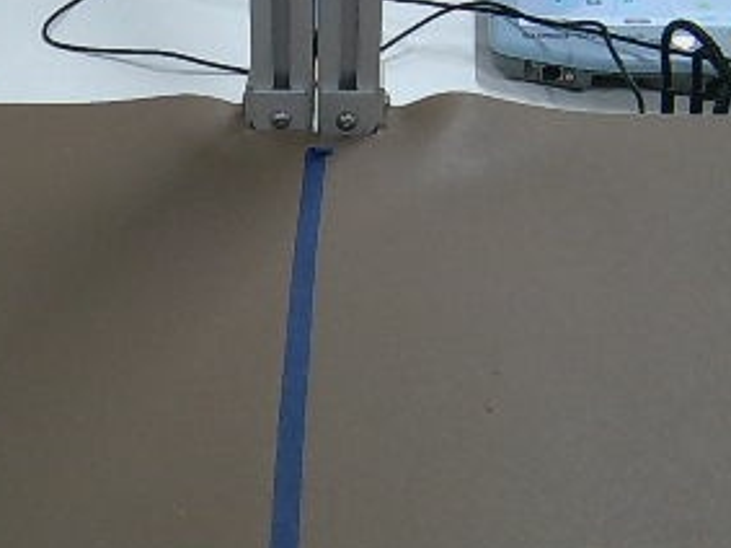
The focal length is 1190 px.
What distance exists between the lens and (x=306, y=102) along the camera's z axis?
58.7cm

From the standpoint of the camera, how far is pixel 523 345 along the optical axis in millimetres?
488

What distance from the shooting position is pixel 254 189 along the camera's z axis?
22.31 inches

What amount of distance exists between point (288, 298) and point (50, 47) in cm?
47.7

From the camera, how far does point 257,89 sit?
585 millimetres

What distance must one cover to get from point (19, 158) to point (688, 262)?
0.32 metres

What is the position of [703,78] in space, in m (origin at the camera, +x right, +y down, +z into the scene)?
(0.207, -0.120, 0.773)

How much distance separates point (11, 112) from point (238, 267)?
0.18 m

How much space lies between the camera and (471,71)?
2.832 ft

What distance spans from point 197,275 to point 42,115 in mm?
162

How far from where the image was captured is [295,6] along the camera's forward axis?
1.831 feet

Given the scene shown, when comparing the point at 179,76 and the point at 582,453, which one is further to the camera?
the point at 179,76

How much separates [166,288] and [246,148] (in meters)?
0.11

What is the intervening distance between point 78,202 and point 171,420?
0.500ft

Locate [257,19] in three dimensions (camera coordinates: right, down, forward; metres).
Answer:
(-0.051, -0.120, 0.563)

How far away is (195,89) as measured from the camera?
2.796 ft

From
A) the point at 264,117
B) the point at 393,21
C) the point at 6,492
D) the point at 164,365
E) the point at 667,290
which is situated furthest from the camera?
the point at 393,21

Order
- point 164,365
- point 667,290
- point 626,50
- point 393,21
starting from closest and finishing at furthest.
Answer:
point 164,365, point 667,290, point 626,50, point 393,21

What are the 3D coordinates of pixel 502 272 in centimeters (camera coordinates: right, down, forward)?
(5.8, 0.0, 52.3)

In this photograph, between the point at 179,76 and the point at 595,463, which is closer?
the point at 595,463

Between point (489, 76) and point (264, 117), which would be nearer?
point (264, 117)

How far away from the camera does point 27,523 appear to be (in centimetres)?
40.7

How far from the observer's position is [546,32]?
0.85m
